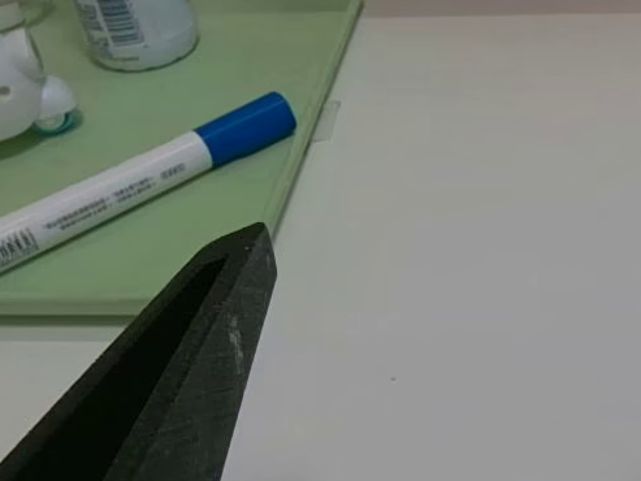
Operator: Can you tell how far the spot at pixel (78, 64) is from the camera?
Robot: Roughly 435 millimetres.
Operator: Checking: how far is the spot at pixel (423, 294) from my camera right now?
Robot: It's 273 millimetres away.
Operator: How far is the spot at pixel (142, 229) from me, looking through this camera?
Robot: The camera is 323 millimetres from the spot at pixel (142, 229).
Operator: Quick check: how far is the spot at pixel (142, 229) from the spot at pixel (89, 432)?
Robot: Around 238 millimetres.
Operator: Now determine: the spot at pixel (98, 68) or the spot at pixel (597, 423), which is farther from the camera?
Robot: That would be the spot at pixel (98, 68).
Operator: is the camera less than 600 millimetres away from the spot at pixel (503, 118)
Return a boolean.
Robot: True
